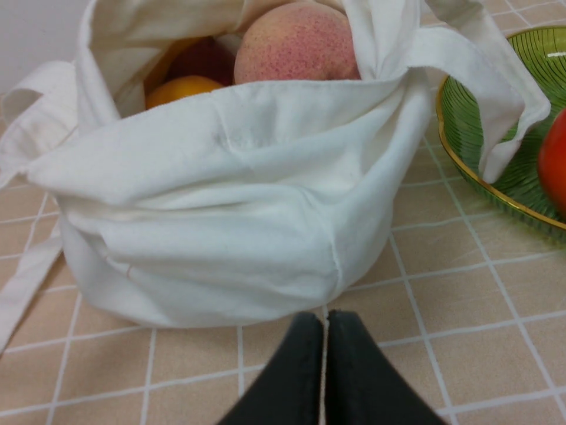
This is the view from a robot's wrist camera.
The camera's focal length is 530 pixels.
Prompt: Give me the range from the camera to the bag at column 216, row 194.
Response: 20.3 centimeters

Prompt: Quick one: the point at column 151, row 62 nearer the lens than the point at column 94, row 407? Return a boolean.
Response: false

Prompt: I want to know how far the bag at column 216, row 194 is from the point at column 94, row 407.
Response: 13.8 centimeters

